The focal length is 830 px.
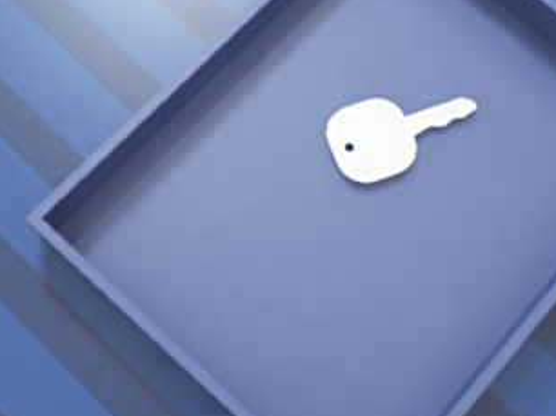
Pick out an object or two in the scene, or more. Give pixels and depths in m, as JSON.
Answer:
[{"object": "key", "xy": [382, 137], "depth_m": 0.260}, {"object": "tray", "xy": [395, 258], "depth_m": 0.252}]

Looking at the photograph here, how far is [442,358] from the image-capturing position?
243 millimetres

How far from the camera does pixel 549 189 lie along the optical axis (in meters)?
0.260

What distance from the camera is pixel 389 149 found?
259mm

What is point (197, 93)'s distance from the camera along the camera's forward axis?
26.5cm

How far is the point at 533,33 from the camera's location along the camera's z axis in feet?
0.908

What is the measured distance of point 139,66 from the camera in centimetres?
27.1

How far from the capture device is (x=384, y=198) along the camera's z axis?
25.8 cm
